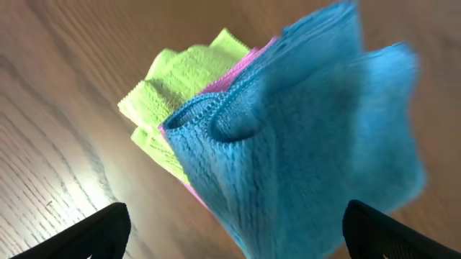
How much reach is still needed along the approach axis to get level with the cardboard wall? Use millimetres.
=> I can't spot any cardboard wall.
